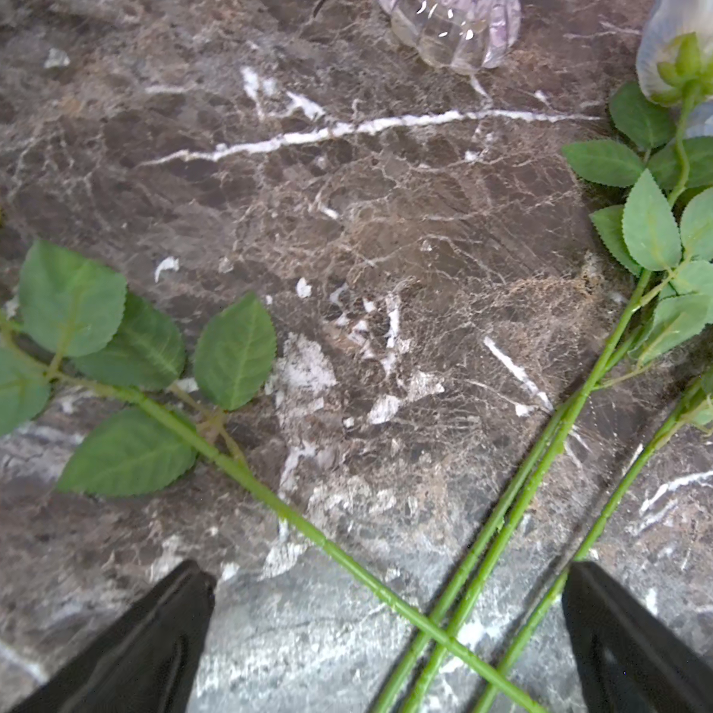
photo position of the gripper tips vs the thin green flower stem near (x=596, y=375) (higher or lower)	lower
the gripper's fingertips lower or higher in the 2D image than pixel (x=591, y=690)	higher
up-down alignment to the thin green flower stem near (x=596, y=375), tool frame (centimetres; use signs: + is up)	-2.3
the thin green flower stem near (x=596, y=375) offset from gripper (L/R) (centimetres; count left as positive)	-11.8
